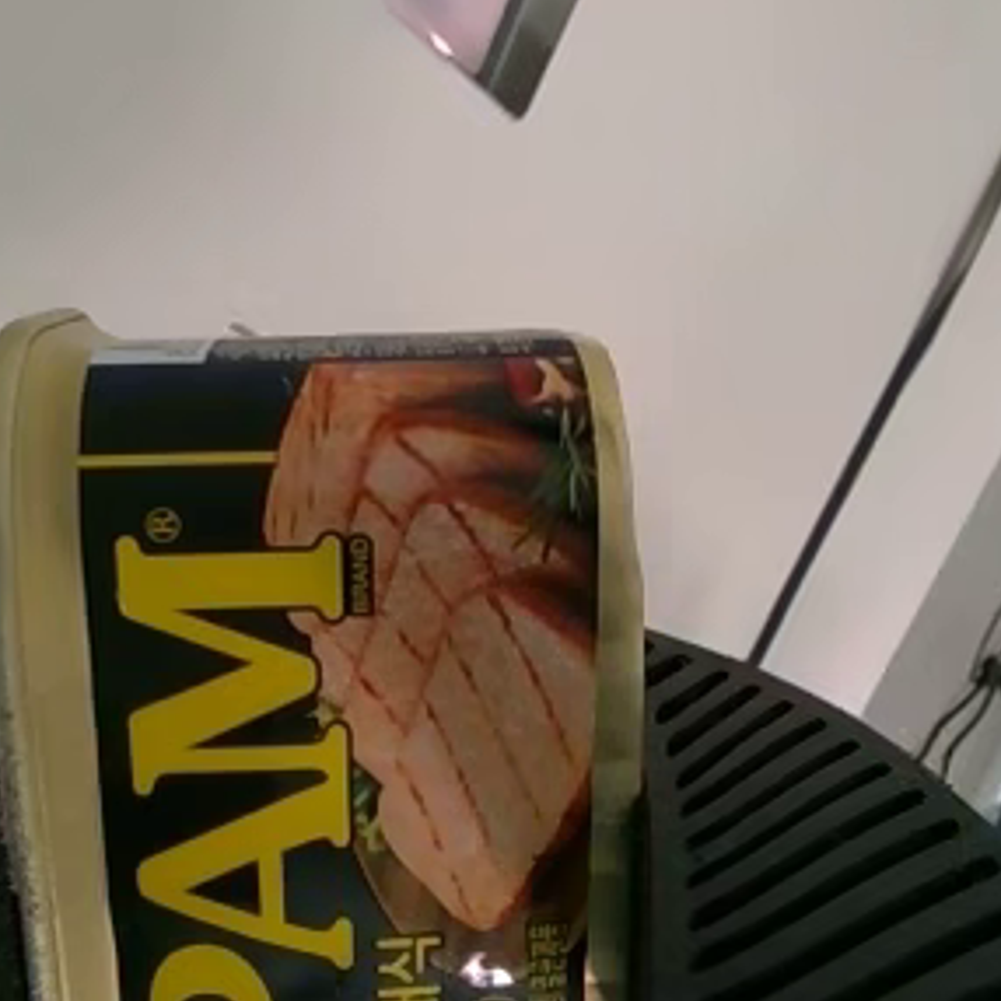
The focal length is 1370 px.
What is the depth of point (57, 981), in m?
0.103
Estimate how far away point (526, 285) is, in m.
0.347
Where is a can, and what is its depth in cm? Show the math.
Position in the image: (313, 586)
Edge pixels: (16, 850), (640, 787)
Span in pixels = √((640 - 16)² + (850 - 787)²) = 627 px
Real span ≈ 4.7 cm
Distance from the camera = focal length × real span / span in pixels = 1370 × 4.7 / 627 = 10.3 cm
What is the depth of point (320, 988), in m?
0.106
